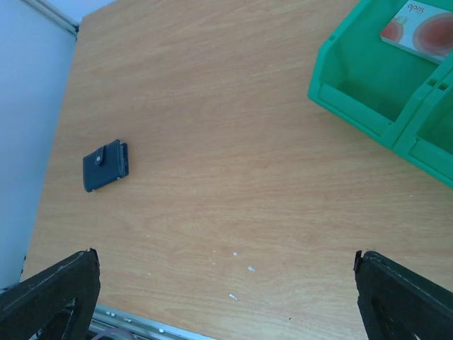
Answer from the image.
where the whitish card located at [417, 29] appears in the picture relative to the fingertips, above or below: Above
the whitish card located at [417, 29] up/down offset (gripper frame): Up 8 cm
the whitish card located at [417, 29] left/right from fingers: Right 22 cm
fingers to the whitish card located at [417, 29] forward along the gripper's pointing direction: 29 cm
